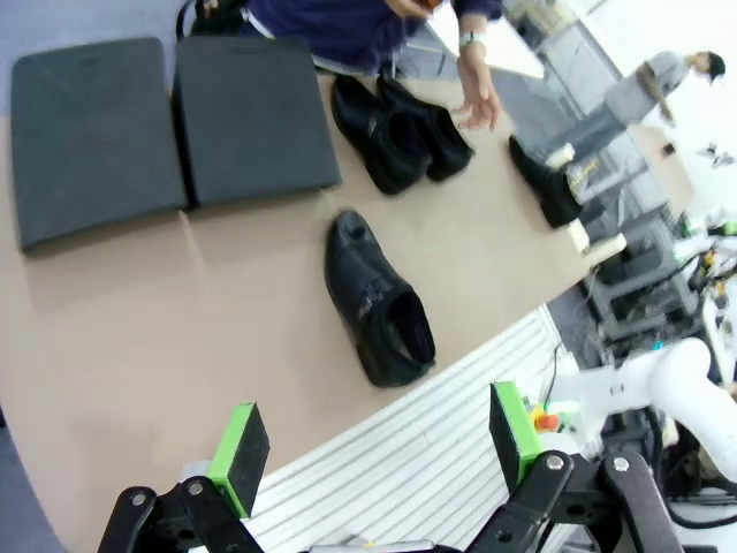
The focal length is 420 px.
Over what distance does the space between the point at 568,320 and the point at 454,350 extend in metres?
2.107

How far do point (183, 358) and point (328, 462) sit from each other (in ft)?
1.040

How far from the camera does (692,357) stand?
2.087 ft

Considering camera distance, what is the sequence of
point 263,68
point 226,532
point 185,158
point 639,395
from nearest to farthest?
point 226,532, point 185,158, point 263,68, point 639,395

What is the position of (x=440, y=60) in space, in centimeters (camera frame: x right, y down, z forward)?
(50.7, -162.0, 271.4)

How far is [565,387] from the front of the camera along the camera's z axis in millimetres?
908

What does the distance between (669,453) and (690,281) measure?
121.5 centimetres

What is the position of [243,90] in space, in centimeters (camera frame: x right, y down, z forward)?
(-17.3, -26.3, 51.0)

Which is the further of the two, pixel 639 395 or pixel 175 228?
pixel 639 395

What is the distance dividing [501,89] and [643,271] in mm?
1808

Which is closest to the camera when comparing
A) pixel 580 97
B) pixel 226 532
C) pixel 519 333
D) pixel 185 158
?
pixel 226 532

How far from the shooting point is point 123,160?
41.5cm

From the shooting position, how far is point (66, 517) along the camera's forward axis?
32.1cm

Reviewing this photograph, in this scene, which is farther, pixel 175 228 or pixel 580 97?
pixel 580 97

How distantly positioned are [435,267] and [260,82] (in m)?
0.413

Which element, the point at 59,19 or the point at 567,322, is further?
the point at 567,322

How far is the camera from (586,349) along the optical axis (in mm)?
2461

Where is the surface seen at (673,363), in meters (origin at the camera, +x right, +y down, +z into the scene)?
(0.591, 0.156, 0.655)

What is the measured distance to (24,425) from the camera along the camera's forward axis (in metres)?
0.331

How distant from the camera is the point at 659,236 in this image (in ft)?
7.518

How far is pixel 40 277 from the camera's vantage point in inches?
15.38

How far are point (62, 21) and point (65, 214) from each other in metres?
2.022

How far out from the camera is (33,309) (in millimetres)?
377
